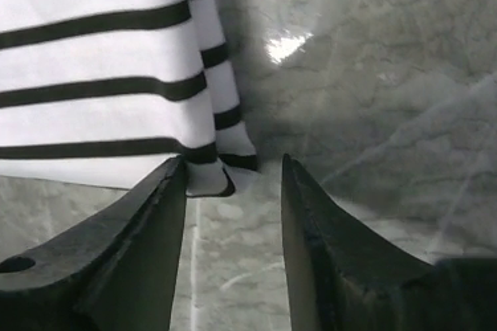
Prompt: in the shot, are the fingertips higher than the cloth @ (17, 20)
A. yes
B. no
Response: B. no

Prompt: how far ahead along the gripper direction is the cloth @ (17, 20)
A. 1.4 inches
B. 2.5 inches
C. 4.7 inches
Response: A. 1.4 inches

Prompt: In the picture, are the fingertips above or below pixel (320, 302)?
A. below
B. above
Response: B. above

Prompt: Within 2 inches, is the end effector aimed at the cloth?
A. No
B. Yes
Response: A. No

